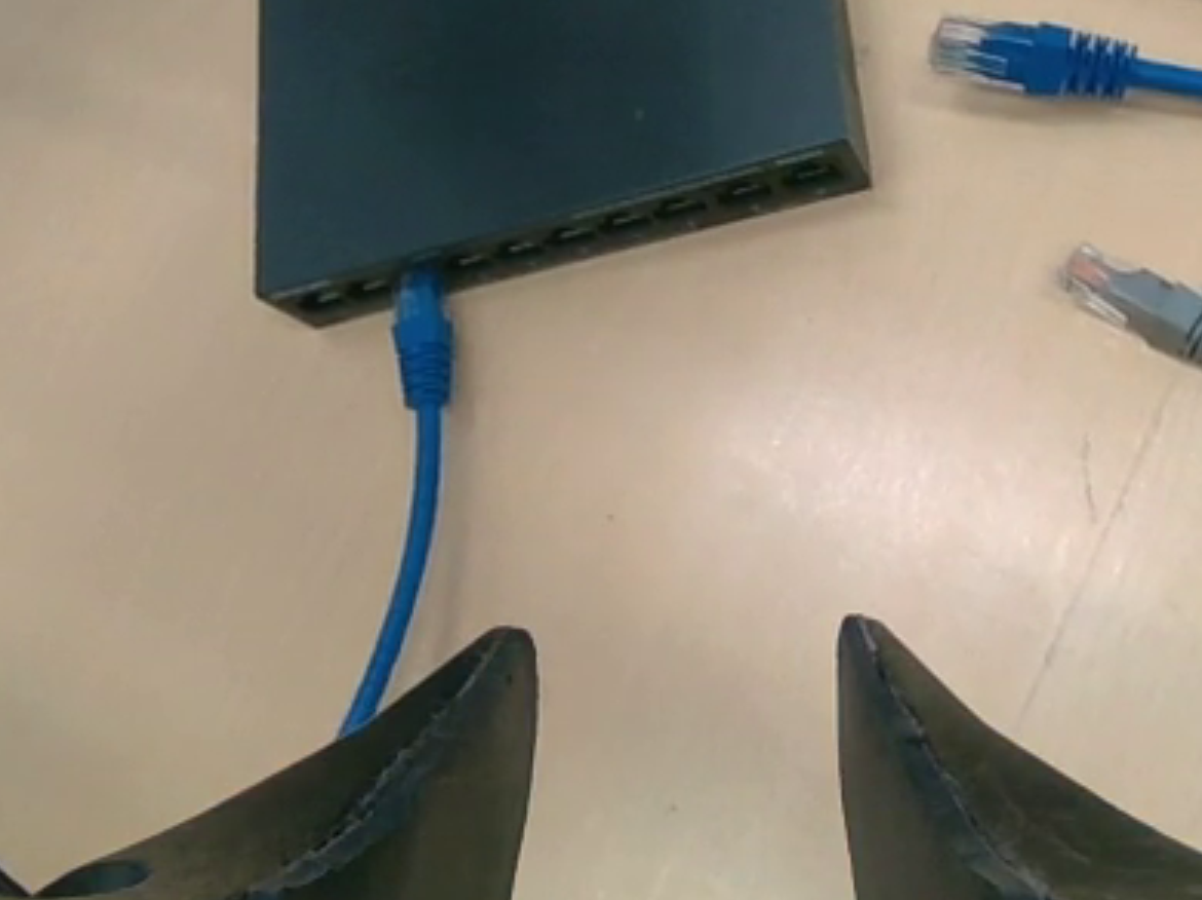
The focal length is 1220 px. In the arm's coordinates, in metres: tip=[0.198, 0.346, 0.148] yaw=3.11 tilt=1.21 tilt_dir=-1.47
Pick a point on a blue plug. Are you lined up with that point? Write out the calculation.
Blue plug: at (417, 331)
Going straight down, the gripper lands at: (904, 751)
Gap right in the image: about -0.110 m
Gap up in the image: about 0.106 m
Image right, in the arm's axes = (cos(yaw), sin(yaw)) = (cos(3.11), sin(3.11)) = (-1.000, 0.032)
Image up, in the arm's axes = (-sin(yaw), cos(yaw)) = (-0.032, -1.000)
Move = gap right * image right + gap up * image up = -0.110 * (-1.000, 0.032) + 0.106 * (-0.032, -1.000) = (0.107, -0.110) m
Goal = tip + move = (0.198, 0.346) + (0.107, -0.110) = (0.305, 0.236) m
Distance to move = sqrt(0.107^2 + (-0.110)^2) = 0.153 m
Lined up (within 0.02 m)? 0.153 >= 0.02, so no
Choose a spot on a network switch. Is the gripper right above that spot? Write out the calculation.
Network switch: at (553, 44)
Going straight down, the gripper lands at: (904, 751)
Gap right in the image: about -0.070 m
Gap up in the image: about 0.172 m
Image right, in the arm's axes = (cos(yaw), sin(yaw)) = (cos(3.11), sin(3.11)) = (-1.000, 0.032)
Image up, in the arm's axes = (-sin(yaw), cos(yaw)) = (-0.032, -1.000)
Move = gap right * image right + gap up * image up = -0.070 * (-1.000, 0.032) + 0.172 * (-0.032, -1.000) = (0.064, -0.174) m
Goal = tip + move = (0.198, 0.346) + (0.064, -0.174) = (0.262, 0.172) m
Distance to move = sqrt(0.064^2 + (-0.174)^2) = 0.185 m
Lined up (within 0.02 m)? 0.185 >= 0.02, so no
